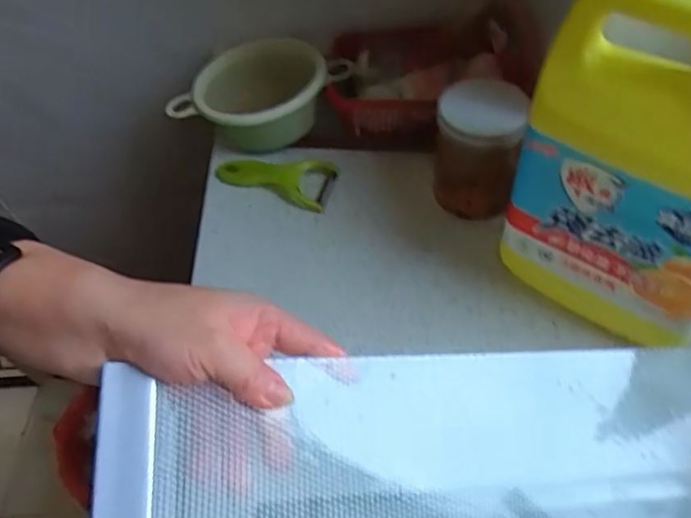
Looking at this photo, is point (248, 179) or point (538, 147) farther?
point (248, 179)

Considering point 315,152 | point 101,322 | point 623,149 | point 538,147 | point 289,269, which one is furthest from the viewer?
point 315,152

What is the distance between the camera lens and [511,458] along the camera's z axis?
0.411 meters

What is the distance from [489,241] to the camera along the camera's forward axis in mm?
554

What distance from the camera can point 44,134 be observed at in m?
0.750

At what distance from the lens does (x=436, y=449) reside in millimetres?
412

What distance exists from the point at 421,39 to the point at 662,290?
0.415m

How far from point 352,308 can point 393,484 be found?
0.564 feet

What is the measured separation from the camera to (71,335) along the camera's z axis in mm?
299

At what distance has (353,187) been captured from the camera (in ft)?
2.042

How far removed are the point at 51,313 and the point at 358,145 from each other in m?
0.424

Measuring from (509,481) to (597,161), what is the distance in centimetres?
23.7

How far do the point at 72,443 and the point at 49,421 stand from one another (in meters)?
0.296

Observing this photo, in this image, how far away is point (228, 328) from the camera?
11.68 inches

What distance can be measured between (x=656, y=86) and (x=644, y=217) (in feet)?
0.298

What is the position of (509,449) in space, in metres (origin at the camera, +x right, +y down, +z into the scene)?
(0.118, 0.137, 0.407)

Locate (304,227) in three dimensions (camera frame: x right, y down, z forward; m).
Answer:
(-0.041, -0.032, 0.595)

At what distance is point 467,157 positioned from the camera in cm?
52.7

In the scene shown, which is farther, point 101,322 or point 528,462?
point 528,462

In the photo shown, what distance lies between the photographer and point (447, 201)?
0.594m

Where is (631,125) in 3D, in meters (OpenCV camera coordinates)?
(0.174, -0.082, 0.342)

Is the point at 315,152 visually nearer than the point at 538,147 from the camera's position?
No

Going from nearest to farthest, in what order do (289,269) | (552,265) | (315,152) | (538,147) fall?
(538,147), (552,265), (289,269), (315,152)
